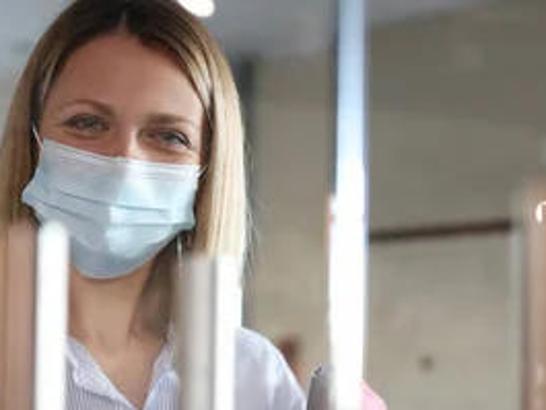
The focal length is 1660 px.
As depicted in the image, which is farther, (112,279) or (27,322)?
(112,279)

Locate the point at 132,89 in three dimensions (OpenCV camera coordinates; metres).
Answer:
(-0.07, -0.06, 0.85)

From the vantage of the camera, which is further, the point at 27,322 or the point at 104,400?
the point at 104,400

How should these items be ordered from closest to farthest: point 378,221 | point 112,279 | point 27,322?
point 27,322
point 112,279
point 378,221

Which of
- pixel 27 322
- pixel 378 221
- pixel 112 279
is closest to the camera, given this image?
pixel 27 322

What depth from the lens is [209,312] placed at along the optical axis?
1.94 feet

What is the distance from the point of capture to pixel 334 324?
97cm

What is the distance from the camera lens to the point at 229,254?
2.95 ft

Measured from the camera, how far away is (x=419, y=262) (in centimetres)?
111

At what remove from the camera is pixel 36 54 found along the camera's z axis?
0.89 meters

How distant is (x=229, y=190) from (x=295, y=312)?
0.10 metres

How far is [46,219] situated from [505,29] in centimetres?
52

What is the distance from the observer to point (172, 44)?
2.87ft

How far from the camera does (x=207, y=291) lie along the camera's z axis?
585mm

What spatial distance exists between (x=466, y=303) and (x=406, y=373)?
8 cm

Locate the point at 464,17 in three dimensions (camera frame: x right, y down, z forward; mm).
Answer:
(139, -136, 1205)

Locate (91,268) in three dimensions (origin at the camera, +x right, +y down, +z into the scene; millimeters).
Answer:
(-89, 31, 817)

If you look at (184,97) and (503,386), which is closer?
(184,97)

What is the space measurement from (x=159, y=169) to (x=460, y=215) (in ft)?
1.31

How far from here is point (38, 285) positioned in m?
0.61

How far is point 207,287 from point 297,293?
37cm

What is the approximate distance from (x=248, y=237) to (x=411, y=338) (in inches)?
8.8

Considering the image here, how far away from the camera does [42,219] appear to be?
32.2 inches
